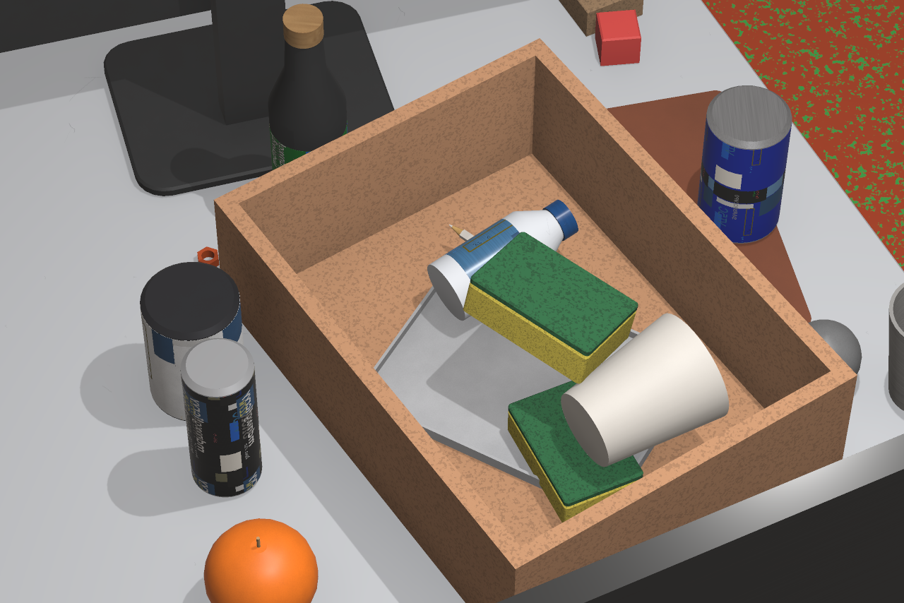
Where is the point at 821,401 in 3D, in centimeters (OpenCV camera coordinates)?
(26.6, 7.2, 221.8)

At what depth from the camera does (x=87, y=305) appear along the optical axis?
2415mm

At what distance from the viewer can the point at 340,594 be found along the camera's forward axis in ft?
7.38

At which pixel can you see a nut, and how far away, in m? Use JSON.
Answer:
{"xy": [208, 253], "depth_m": 2.442}

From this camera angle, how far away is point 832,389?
7.270 ft

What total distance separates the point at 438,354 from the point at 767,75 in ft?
3.72

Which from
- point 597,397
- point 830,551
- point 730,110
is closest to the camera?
point 830,551

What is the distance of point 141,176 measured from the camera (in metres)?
2.48

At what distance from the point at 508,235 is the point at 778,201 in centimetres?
22.6

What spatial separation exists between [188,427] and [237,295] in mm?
107

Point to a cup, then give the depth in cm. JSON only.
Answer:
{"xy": [646, 393], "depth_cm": 223.3}

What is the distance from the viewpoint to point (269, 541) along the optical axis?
218.7 centimetres

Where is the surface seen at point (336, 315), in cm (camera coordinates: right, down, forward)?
(-9.0, 1.1, 240.5)

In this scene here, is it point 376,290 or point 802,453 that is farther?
point 376,290

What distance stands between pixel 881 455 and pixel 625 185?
74.8 cm

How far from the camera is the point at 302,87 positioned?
7.624 ft

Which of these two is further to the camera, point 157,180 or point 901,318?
point 157,180

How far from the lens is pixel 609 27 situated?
2.56m

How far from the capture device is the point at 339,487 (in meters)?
2.31
